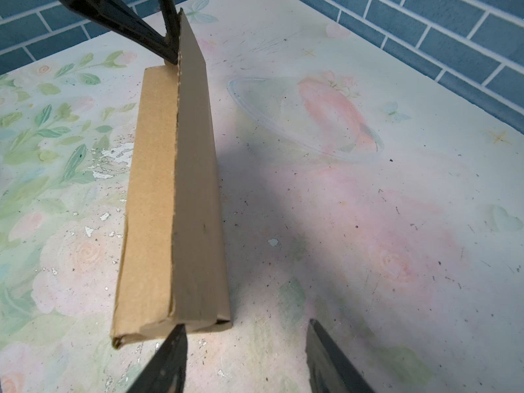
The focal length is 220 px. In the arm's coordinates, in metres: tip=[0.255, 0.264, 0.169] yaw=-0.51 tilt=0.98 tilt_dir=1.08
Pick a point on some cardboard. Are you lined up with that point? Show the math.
Cardboard: pixel (171, 288)
Where the gripper would land if lowered vertically: (247, 335)
Gap right in the picture ≈ -0.027 m
Gap up in the picture ≈ 0.015 m
Picture right, in the arm's axes = (cos(yaw), sin(yaw)) = (cos(-0.51), sin(-0.51)) = (0.873, -0.488)
Picture up, in the arm's axes = (-sin(yaw), cos(yaw)) = (0.488, 0.873)
Move = gap right × picture right + gap up × picture up = -0.027 × (0.873, -0.488) + 0.015 × (0.488, 0.873) = (-0.016, 0.026) m
Target = tip + move = (0.255, 0.264) + (-0.016, 0.026) = (0.239, 0.290) m
Distance to move = √((-0.016)² + 0.026²) = 0.031 m
Lined up (within 0.02 m)? 0.031 ≥ 0.02, so no
